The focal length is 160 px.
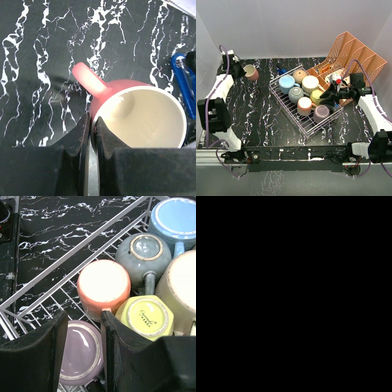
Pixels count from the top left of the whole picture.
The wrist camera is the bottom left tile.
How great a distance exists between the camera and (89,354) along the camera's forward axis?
0.201m

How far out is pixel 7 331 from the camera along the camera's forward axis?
20.8 cm

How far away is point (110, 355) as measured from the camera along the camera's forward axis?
0.283 feet

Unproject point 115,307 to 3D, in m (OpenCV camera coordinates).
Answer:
(0.026, 0.020, 0.234)

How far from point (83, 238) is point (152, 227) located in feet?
0.710

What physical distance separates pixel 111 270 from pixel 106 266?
10mm

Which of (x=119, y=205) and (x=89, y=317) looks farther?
(x=119, y=205)

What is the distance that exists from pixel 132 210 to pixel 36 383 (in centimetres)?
52.8

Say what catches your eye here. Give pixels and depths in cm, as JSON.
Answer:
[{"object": "mauve mug", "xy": [80, 359], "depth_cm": 19.9}]

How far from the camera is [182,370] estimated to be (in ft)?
0.096

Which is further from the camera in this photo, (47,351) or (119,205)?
(119,205)

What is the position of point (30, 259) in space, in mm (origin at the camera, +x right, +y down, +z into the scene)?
(-186, -97, 439)

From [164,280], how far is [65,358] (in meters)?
0.168

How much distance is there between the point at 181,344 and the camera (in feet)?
0.107

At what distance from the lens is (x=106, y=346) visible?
103 mm

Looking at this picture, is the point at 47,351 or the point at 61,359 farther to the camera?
the point at 61,359

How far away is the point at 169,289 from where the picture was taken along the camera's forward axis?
0.209 meters

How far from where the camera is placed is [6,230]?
0.485 m
